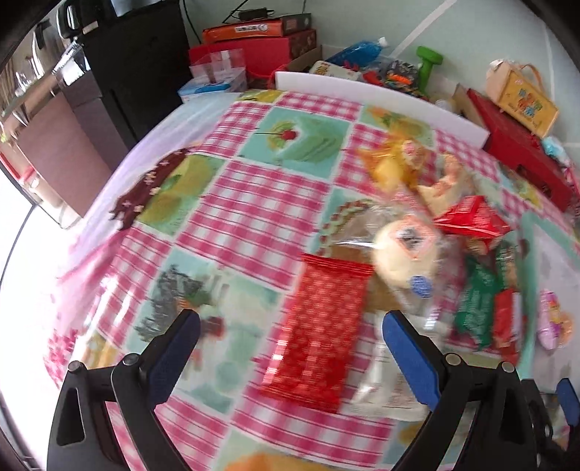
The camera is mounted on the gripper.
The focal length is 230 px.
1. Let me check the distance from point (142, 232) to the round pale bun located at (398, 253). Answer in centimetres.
roughly 25.7 centimetres
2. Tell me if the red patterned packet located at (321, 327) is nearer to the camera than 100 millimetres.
no
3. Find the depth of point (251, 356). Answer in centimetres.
roughly 15.7 centimetres
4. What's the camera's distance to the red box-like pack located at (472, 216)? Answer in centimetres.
roughly 14.9 centimetres
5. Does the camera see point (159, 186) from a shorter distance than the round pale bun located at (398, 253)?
no
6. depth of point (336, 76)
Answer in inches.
roughly 15.9 inches
